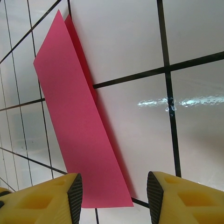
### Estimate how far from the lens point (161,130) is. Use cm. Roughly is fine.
Roughly 13 cm.

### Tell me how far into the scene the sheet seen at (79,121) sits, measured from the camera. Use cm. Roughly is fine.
Roughly 19 cm.

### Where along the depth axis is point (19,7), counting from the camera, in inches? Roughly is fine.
Roughly 11 in.

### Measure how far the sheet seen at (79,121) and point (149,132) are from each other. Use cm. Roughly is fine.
Roughly 9 cm.

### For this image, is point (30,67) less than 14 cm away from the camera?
No.

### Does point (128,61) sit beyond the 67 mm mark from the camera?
Yes.

